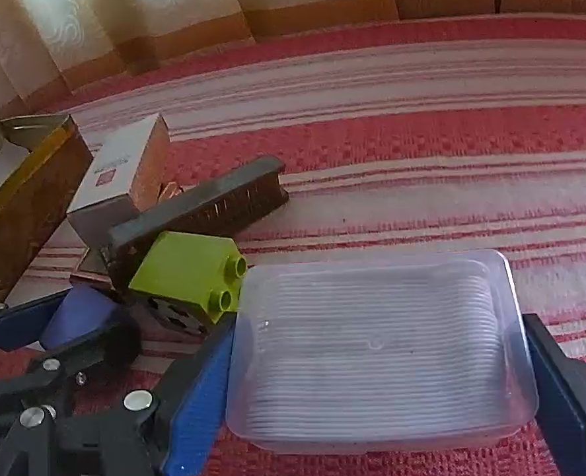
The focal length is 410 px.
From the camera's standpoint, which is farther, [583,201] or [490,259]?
[583,201]

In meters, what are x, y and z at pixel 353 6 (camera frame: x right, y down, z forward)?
(0.051, -0.228, 0.351)

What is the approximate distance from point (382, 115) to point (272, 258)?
0.403 feet

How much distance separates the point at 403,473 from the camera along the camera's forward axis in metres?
0.111

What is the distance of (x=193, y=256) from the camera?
0.158 metres

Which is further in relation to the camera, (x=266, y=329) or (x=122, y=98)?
(x=122, y=98)

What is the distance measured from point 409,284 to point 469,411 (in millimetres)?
39

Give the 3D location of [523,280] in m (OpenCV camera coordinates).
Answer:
(0.092, 0.019, 0.144)

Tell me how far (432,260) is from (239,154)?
172mm

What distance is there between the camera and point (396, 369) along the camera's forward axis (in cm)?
9.5

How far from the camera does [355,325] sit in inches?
4.14

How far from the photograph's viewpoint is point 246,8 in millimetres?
372

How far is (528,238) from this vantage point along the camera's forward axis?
0.156m

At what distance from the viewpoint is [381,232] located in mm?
181

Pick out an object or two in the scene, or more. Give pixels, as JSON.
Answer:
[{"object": "clear plastic tray", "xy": [380, 350]}]

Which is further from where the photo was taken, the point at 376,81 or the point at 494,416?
the point at 376,81

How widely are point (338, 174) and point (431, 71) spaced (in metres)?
0.133

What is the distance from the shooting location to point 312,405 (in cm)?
9.5
